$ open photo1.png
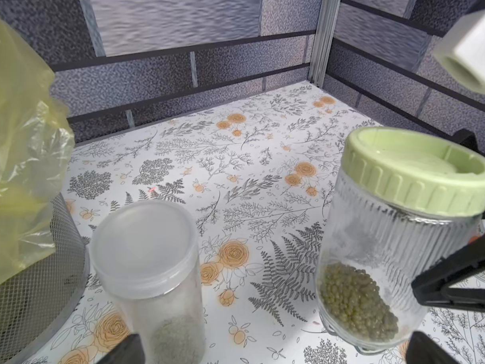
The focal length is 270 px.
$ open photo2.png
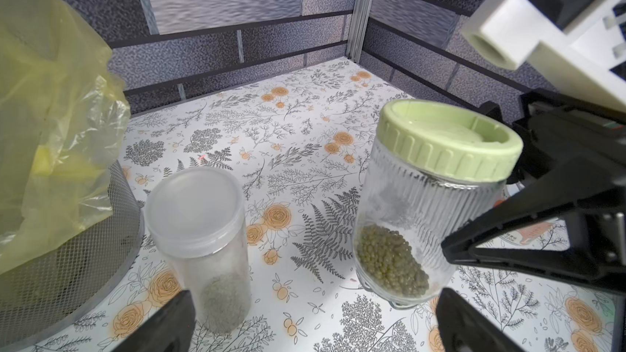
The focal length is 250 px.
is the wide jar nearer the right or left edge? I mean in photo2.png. left
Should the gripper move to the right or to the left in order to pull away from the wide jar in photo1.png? right
